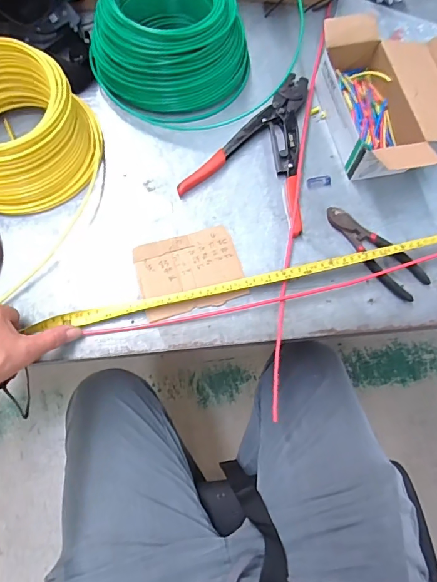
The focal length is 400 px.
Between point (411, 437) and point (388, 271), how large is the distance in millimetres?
740

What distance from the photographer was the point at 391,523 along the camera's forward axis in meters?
0.509

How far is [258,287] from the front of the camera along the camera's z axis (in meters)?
0.515

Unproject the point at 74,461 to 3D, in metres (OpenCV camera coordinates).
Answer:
(-0.202, 0.240, 0.567)

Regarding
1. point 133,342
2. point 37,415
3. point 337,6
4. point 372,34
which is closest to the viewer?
point 133,342

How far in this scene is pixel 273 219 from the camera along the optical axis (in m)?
0.552

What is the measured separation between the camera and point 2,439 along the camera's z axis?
1.021 meters

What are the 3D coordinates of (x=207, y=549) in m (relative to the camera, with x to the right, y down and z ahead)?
(-0.014, 0.323, 0.503)

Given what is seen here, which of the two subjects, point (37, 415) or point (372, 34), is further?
point (37, 415)

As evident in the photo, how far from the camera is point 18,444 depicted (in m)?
1.017

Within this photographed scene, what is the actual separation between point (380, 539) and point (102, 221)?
53.7cm

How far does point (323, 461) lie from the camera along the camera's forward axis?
54.9 cm

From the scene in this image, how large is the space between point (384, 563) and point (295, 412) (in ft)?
0.672

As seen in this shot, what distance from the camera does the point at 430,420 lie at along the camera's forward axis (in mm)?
1073

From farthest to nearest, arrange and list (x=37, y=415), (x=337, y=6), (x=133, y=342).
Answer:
(x=37, y=415) → (x=337, y=6) → (x=133, y=342)

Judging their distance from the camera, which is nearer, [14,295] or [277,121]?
[14,295]

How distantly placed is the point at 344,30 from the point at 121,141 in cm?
35.3

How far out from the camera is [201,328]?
1.639 feet

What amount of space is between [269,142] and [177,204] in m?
0.166

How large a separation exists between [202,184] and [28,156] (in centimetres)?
22.5

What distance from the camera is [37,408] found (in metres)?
1.040

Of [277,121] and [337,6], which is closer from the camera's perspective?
[277,121]

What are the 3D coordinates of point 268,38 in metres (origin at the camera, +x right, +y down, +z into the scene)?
(0.082, -0.410, 0.652)
